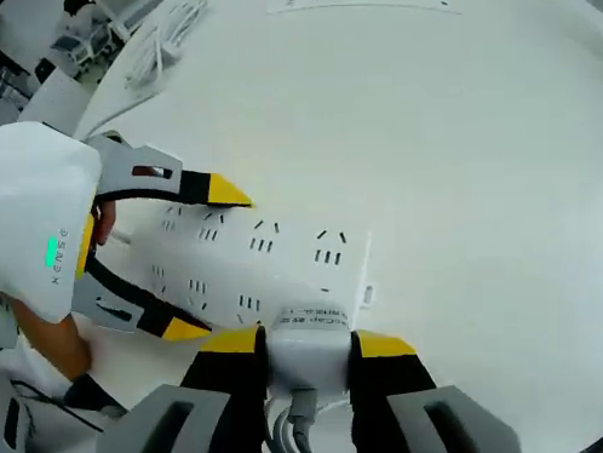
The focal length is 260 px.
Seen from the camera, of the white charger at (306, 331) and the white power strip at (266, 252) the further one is the white power strip.
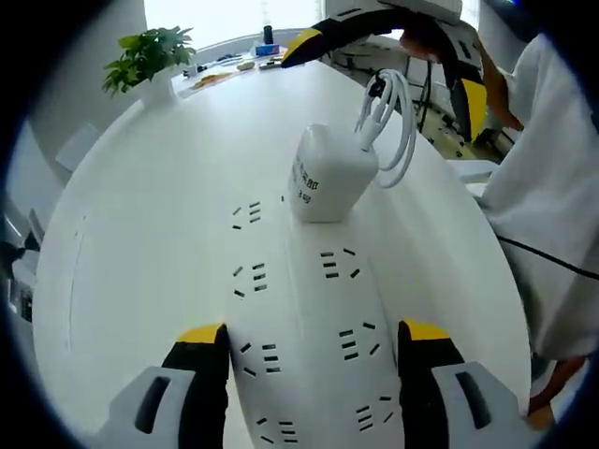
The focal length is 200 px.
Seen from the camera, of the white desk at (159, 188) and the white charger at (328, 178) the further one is the white desk.
